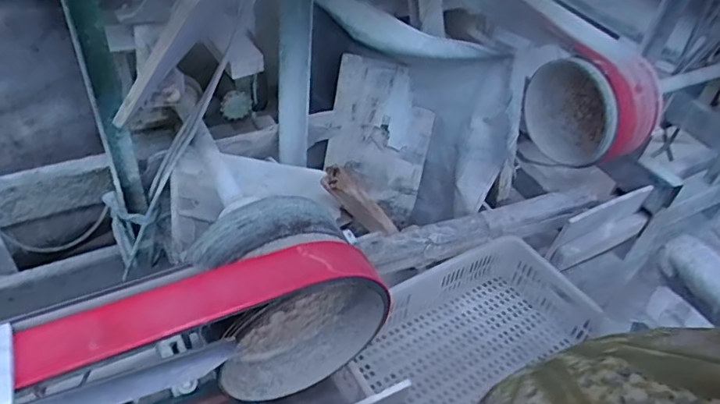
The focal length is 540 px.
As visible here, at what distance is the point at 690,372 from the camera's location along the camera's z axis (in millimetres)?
176

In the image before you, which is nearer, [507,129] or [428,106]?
[507,129]

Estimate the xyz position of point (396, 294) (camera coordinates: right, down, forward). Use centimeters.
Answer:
(9.2, 23.4, 135.8)

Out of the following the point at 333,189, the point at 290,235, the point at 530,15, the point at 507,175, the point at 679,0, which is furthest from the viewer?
the point at 679,0

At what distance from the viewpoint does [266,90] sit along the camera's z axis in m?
1.370

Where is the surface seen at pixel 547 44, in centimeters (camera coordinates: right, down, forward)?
(49.7, -41.6, 141.8)

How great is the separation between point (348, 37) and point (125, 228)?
778 millimetres

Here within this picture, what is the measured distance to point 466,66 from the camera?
1.443 m

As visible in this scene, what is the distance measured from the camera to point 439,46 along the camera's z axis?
4.789 ft

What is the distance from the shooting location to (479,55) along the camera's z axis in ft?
4.654

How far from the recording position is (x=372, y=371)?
1.247m

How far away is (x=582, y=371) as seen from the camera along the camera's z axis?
193 mm

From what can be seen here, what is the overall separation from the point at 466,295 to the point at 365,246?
41.9 cm

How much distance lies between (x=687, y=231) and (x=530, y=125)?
0.704 m

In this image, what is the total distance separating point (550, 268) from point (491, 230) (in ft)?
0.596

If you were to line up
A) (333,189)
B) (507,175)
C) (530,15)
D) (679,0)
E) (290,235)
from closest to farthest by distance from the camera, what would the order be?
(290,235)
(333,189)
(530,15)
(507,175)
(679,0)

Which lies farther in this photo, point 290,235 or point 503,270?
point 503,270

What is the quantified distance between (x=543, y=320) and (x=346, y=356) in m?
0.715

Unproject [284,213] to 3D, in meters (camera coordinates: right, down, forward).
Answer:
(-0.112, 0.017, 0.795)

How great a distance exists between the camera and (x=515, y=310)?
4.685 ft

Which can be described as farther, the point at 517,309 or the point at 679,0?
the point at 679,0

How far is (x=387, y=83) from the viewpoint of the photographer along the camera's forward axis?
5.108 ft

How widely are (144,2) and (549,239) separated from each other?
4.789 ft
